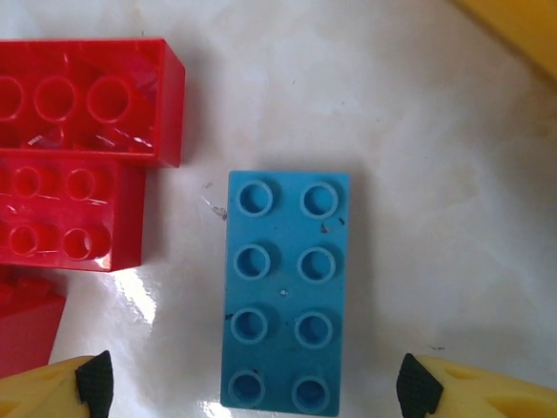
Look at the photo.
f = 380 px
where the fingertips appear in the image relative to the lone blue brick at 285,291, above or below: Below.
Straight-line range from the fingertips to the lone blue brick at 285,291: 2.2cm.
